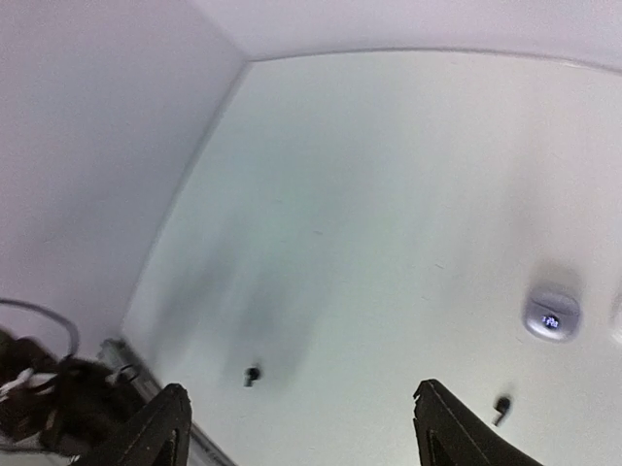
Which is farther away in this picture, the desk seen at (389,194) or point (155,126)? Point (155,126)
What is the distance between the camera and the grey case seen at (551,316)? 25.6 centimeters
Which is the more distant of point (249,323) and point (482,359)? Point (249,323)
